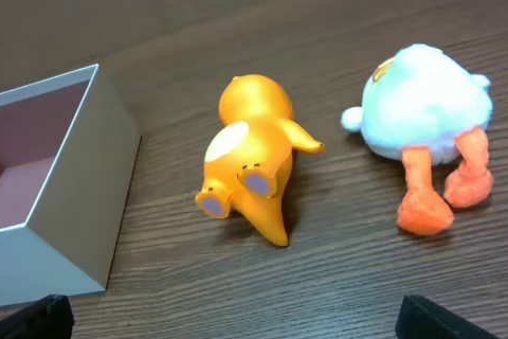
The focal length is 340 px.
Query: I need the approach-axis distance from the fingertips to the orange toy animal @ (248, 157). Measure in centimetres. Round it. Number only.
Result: 13
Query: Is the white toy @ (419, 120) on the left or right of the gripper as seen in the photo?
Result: right
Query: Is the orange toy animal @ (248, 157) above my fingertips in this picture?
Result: yes
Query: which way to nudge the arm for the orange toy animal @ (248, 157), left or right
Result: right
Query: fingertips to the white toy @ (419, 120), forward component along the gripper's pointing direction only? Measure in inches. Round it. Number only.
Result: 6
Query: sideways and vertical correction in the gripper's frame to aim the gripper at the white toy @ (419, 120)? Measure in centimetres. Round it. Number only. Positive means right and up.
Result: (12, 2)
